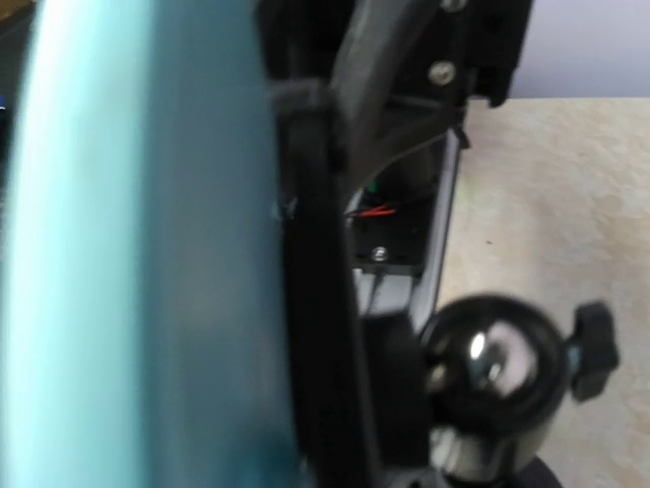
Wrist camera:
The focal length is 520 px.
Input: Camera distance of point (585, 327)? Use centimetres.
Output: Approx. 8.3 centimeters
Input: Camera distance of point (512, 162)? Use centimetres.
Output: Approx. 47.3 centimeters
Input: Camera distance of point (294, 181)? Use centimetres.
Output: Approx. 8.6 centimeters
